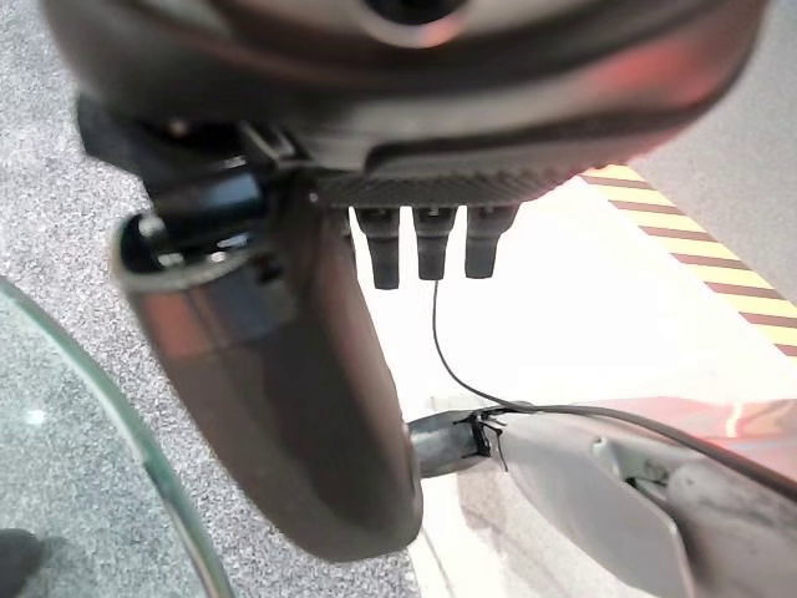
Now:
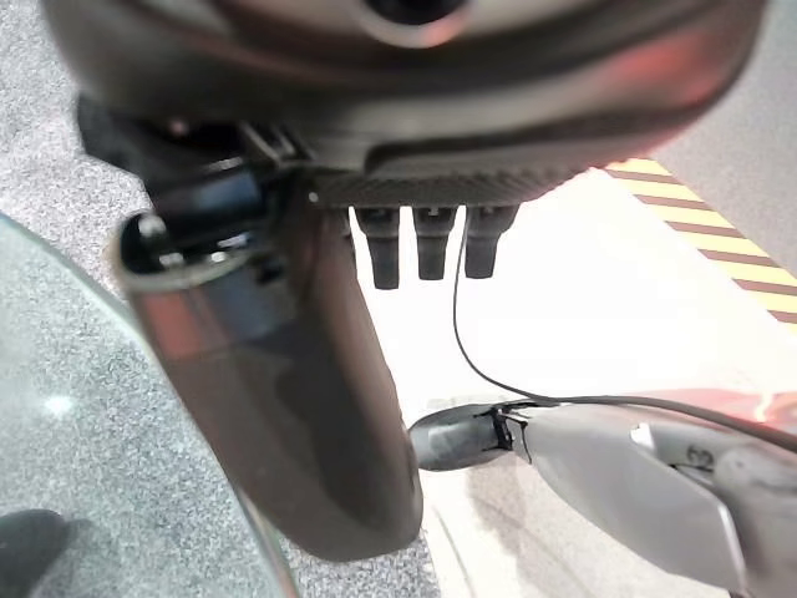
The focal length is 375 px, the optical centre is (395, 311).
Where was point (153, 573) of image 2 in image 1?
[130, 590]
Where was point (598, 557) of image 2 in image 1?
[577, 559]
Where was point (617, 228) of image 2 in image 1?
[593, 233]
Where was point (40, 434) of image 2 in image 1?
[12, 450]
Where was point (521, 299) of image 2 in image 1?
[500, 305]
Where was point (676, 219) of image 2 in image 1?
[650, 224]
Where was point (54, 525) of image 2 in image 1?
[27, 544]
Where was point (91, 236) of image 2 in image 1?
[64, 246]
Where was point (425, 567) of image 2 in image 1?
[406, 576]
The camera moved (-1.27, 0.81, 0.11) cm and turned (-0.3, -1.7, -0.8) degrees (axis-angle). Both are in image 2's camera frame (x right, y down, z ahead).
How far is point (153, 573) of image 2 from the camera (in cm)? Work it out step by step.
Match in image 1: (130, 590)
Lens distortion: small
Corrected for the turn = (130, 590) rotated by (0.3, 1.7, 0.8) degrees = (144, 578)
Disparity in x = 144 - 153 = -9 px, too small to triangulate
Estimated depth ≈ 42.6 cm
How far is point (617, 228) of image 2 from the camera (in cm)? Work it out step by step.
Match in image 1: (593, 233)
Lens distortion: small
Corrected for the turn = (593, 233) rotated by (0.3, 1.7, 0.8) degrees = (609, 233)
Disparity in x = 609 - 617 = -8 px, too small to triangulate
Estimated depth ≈ 64.1 cm
